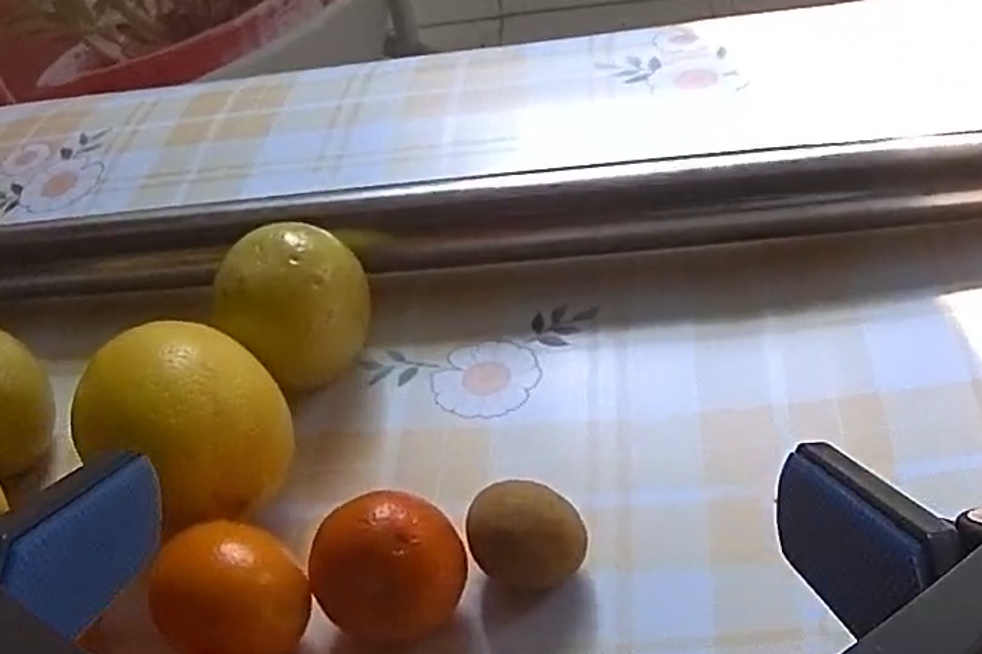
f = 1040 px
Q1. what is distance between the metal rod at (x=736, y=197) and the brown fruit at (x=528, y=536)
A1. about 5.2 inches

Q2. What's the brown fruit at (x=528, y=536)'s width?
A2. about 1.1 inches

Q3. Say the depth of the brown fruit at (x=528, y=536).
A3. about 8.9 inches

